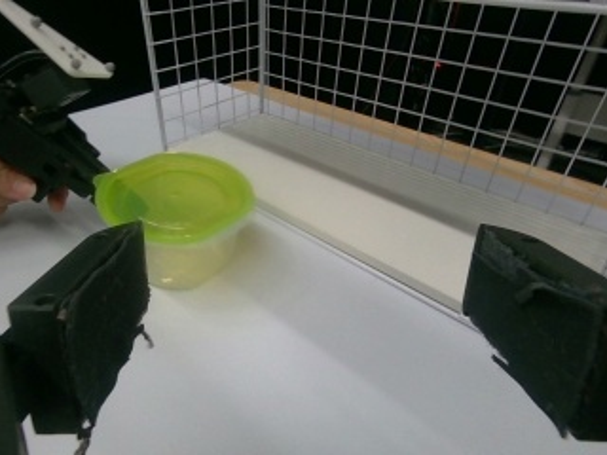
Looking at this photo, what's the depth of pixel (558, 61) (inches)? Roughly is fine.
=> Somewhere near 16 in.
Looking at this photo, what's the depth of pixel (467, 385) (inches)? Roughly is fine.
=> Somewhere near 10 in.
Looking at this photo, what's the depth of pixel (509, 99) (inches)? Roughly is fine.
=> Somewhere near 18 in.
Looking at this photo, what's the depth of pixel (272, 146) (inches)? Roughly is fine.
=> Somewhere near 18 in.
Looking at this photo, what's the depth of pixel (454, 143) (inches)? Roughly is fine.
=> Somewhere near 20 in.
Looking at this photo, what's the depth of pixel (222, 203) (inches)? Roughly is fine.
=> Somewhere near 12 in.
